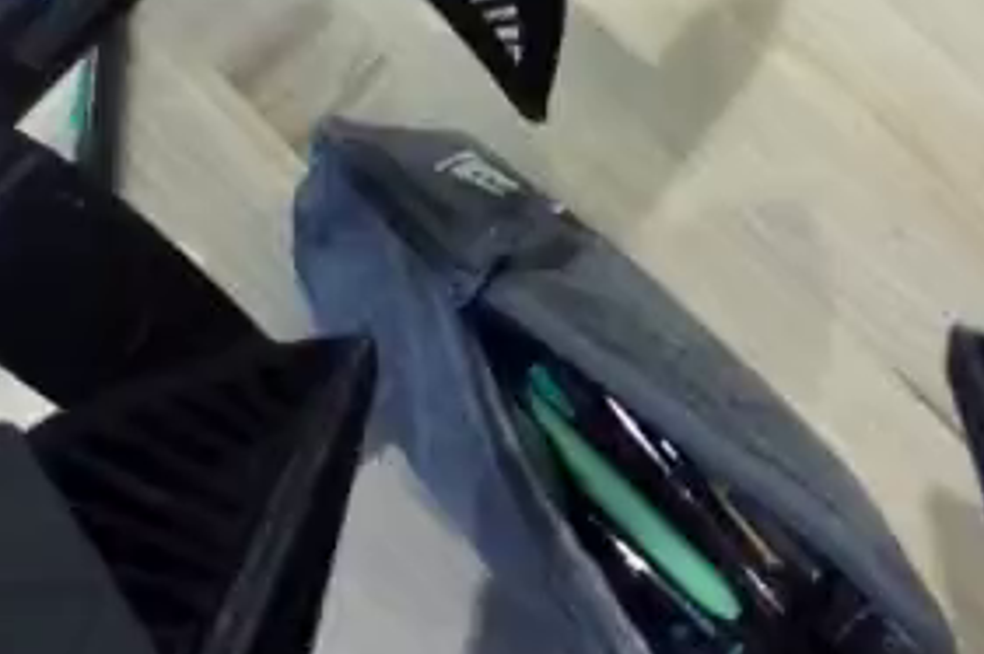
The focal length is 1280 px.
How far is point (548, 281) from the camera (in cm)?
32.8
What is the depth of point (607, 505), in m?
0.360
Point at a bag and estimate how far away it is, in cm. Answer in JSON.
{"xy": [446, 264], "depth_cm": 32.8}
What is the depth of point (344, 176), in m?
0.358
